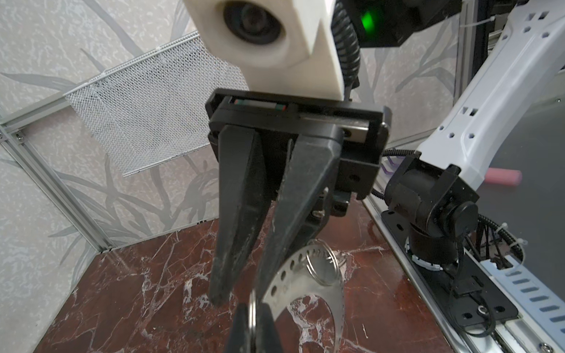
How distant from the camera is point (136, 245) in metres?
0.619

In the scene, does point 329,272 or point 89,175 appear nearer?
point 329,272

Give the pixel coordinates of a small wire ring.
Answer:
(323,266)

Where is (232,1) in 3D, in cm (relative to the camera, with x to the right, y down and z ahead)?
(-1.3, -4.2, 6.3)

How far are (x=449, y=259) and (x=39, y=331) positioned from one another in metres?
0.779

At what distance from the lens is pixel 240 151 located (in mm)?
121

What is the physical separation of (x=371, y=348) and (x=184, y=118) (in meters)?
0.519

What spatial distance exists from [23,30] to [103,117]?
0.721 ft

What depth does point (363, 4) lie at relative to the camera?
17.4cm

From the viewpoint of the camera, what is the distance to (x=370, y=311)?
0.354 meters

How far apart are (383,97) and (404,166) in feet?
1.066

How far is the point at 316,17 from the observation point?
7.2 centimetres

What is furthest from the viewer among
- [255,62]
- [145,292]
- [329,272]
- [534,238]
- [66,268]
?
[66,268]

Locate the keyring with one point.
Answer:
(285, 274)

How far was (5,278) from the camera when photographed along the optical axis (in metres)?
0.450

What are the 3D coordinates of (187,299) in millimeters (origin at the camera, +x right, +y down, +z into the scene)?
(-179, 216, 441)

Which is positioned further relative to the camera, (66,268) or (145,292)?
(66,268)

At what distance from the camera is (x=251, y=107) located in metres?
0.131

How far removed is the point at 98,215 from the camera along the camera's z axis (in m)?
0.657
